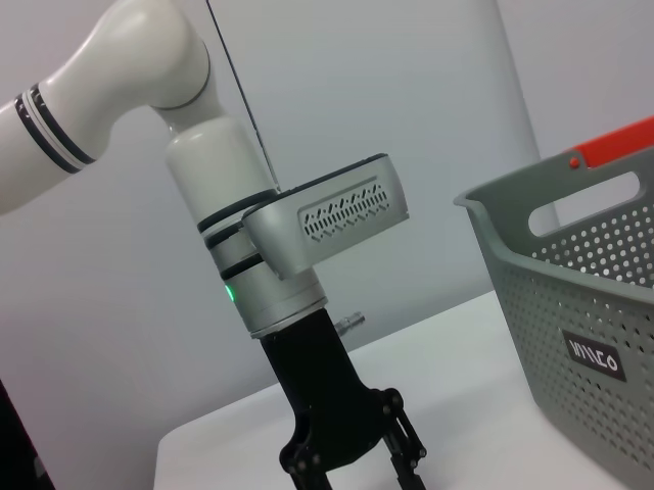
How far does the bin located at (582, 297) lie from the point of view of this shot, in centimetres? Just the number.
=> 35
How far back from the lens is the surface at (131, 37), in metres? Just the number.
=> 0.39
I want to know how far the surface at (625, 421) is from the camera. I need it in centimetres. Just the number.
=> 36
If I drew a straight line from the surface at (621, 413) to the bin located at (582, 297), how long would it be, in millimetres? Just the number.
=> 75
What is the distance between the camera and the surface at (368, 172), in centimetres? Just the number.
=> 39
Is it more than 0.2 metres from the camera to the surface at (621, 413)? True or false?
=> true
